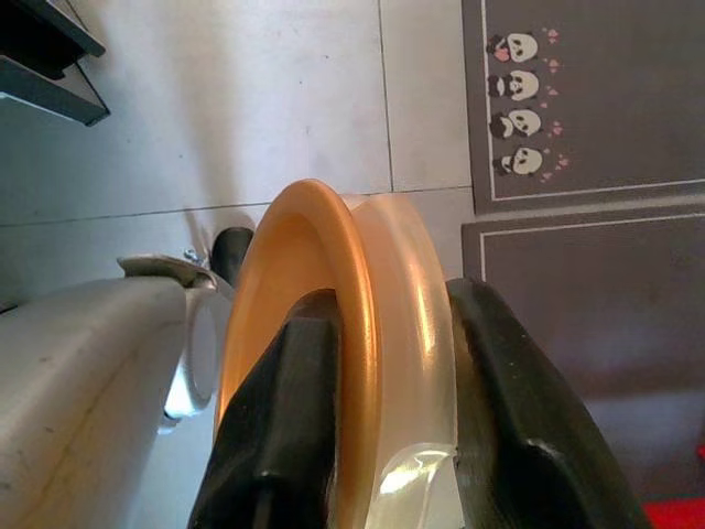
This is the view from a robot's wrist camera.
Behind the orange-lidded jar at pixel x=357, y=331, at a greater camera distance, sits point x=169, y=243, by 528 mm.
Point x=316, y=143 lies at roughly 604 mm from the camera.
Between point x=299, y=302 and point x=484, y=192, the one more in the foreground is point x=299, y=302.
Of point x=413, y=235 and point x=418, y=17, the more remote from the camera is point x=418, y=17.
